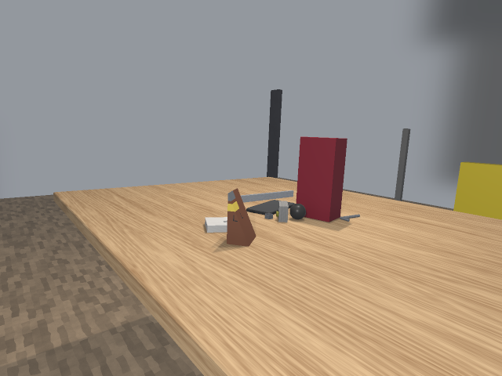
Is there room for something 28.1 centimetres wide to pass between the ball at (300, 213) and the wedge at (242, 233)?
no
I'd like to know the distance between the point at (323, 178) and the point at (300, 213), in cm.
around 10.1 centimetres
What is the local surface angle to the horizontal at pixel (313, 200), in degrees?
around 90°
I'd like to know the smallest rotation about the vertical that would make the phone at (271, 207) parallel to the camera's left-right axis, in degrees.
around 57°
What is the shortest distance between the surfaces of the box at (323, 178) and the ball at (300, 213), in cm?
around 1.3 centimetres
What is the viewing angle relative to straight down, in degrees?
around 80°
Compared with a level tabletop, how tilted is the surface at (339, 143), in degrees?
around 90°
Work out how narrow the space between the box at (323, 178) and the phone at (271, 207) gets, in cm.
around 4.5 centimetres
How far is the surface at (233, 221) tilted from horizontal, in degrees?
around 89°
